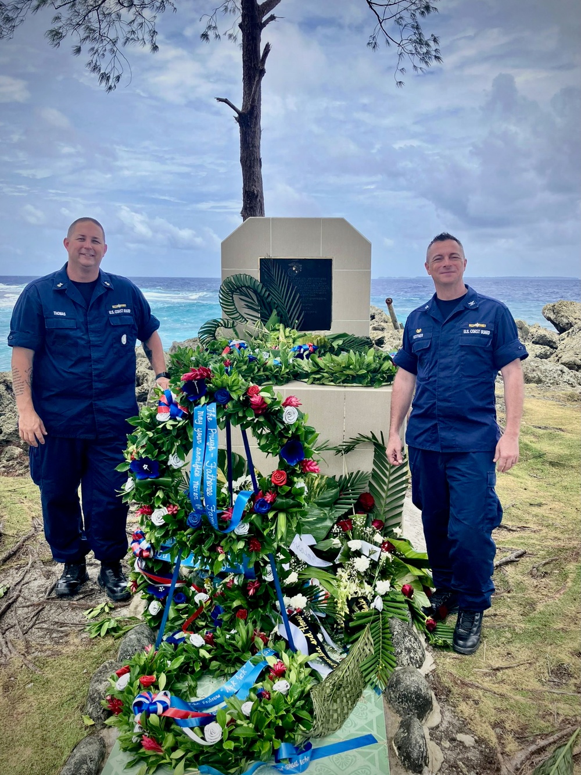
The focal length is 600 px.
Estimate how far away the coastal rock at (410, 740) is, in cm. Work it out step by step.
Opposite edges: (404, 717), (417, 773)
True span ≈ 20.3 cm
Apparent span = √((417 - 404)² + (773 - 717)²) = 57 px
Depth = focal length · true span / apparent span = 600 · 20.3 / 57 = 213.7 cm
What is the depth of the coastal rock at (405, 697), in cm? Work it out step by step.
Opposite edges: (408, 666), (408, 716)
True span ≈ 19.6 cm
Apparent span = 716 - 666 = 50 px
Depth = focal length · true span / apparent span = 600 · 19.6 / 50 = 235.2 cm
